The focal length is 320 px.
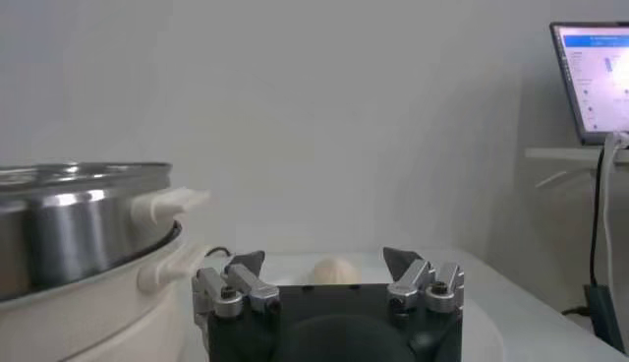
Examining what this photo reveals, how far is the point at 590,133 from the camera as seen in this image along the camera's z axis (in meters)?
0.573

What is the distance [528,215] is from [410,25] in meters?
0.495

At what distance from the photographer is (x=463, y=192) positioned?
71.1 centimetres

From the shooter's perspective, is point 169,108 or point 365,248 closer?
point 169,108

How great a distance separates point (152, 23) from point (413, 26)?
1.652 ft

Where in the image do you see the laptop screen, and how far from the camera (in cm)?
(593, 80), 60.5 cm

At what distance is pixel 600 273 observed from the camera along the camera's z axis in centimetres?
72.0

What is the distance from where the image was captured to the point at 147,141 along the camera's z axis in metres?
0.641

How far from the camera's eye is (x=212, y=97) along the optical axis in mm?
636

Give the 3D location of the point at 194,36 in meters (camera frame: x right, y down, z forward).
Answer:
(-0.232, -0.284, 0.609)

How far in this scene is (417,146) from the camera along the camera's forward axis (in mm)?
689

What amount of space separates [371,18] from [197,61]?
0.351 metres

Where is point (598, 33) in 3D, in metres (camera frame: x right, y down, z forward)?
(0.555, -0.301, 0.633)

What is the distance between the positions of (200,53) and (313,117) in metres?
0.247

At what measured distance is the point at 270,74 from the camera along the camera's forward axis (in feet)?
2.095

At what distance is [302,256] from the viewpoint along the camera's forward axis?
695 millimetres
